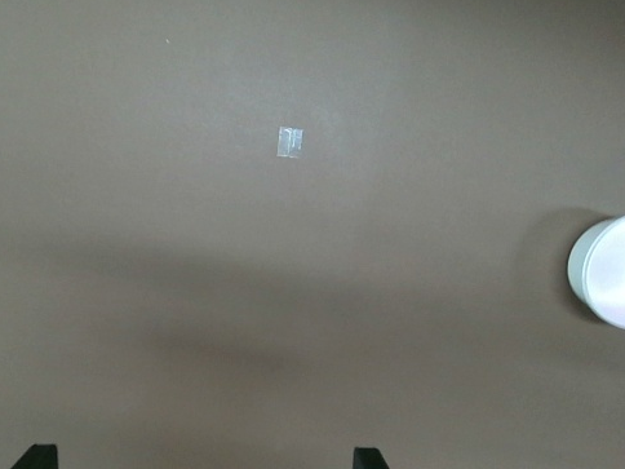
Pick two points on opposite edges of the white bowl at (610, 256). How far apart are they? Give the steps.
Physical size ≈ 10.7 cm
Edges: (608, 220), (608, 322)
Size in pixels = 322 − 220 = 102 px
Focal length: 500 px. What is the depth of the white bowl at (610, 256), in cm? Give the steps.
Distance from the camera = focal length × physical size ÷ size in pixels = 500 × 10.7 ÷ 102 = 52.5 cm
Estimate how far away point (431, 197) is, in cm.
53.2
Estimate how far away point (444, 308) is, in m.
0.555
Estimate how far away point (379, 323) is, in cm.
56.0
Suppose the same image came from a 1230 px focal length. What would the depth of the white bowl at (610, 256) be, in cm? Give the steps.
Distance from the camera = focal length × physical size ÷ size in pixels = 1230 × 10.7 ÷ 102 = 129.0 cm
